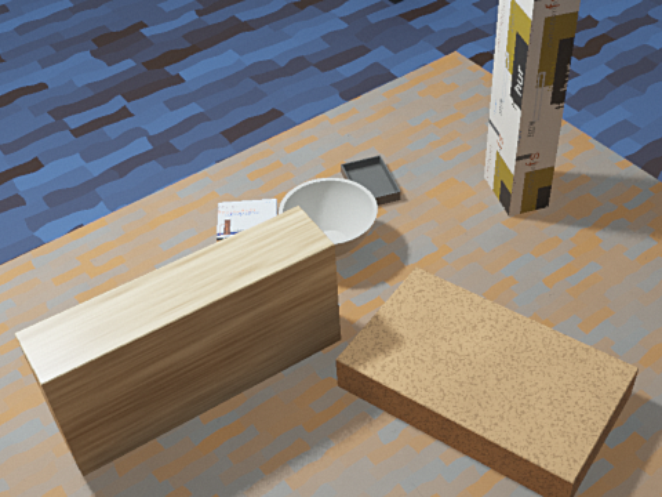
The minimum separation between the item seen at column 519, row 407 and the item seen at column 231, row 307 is 1.1 in.
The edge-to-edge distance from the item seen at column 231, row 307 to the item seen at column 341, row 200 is 1.2 in.
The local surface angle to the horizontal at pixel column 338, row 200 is 60 degrees.
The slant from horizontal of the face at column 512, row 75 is 90 degrees.
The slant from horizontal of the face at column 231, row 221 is 0 degrees.
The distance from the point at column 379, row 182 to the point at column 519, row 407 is 13.4 in.
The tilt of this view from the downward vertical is 45 degrees.
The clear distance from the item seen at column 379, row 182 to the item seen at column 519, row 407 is 5.2 in.
